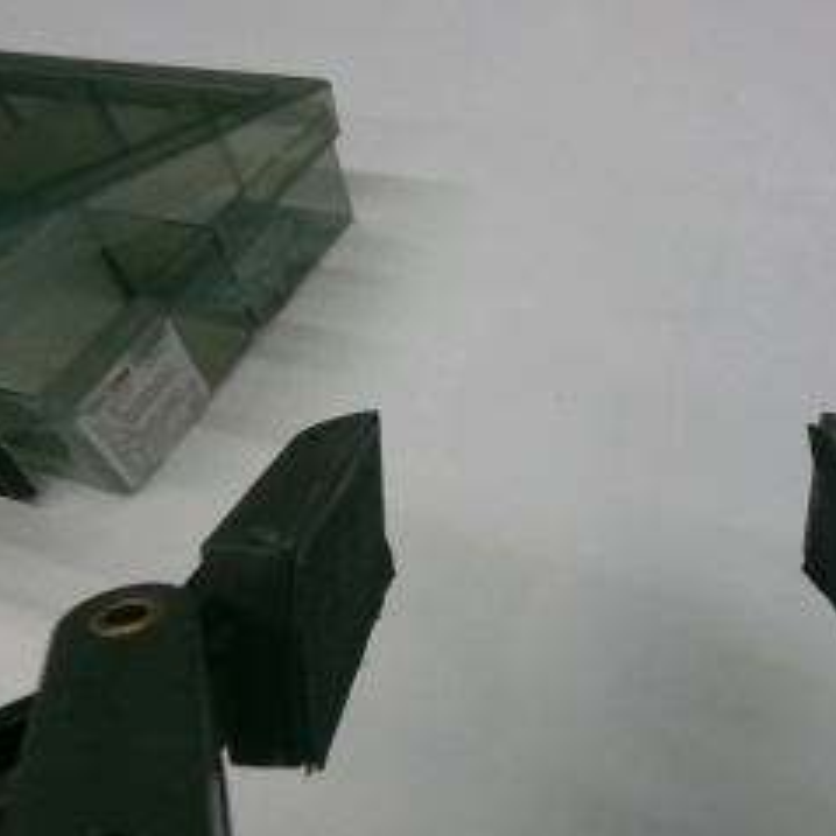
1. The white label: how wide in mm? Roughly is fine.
34 millimetres
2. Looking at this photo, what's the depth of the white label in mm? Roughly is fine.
194 millimetres
